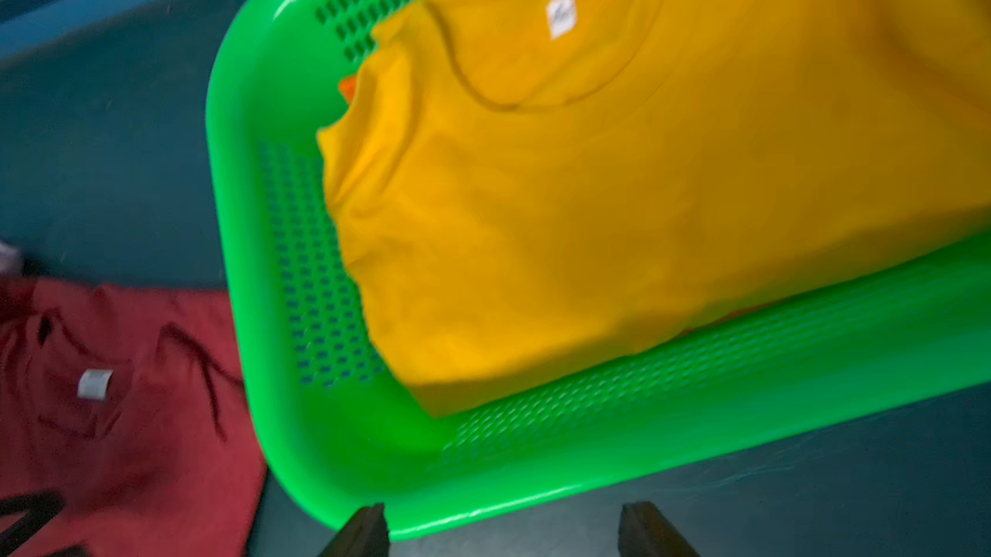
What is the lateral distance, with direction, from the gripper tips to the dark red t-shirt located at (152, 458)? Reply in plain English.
Laterally, the dark red t-shirt located at (152, 458) lies away from the gripper tips by 25.8 cm to the left.

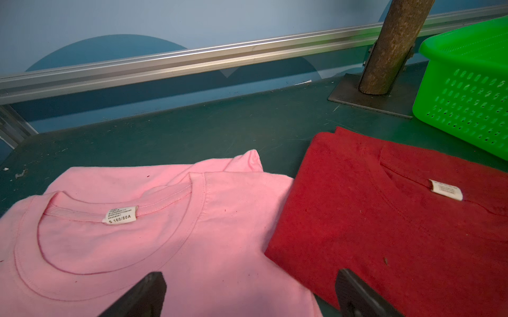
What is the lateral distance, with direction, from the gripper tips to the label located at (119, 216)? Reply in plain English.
Laterally, the label located at (119, 216) lies away from the gripper tips by 14.2 cm to the left.

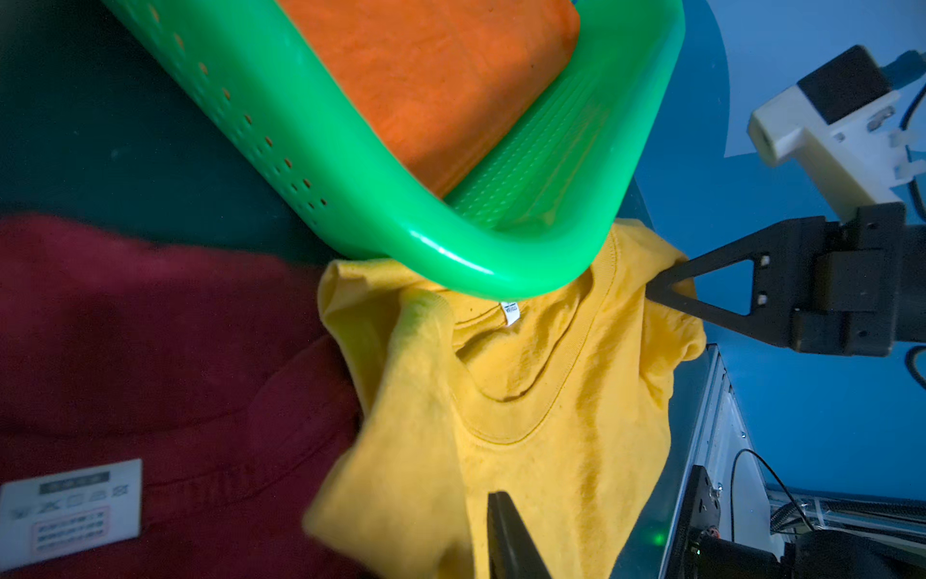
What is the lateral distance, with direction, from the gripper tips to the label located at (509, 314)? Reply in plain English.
Laterally, the label located at (509, 314) lies away from the gripper tips by 2.9 cm to the right.

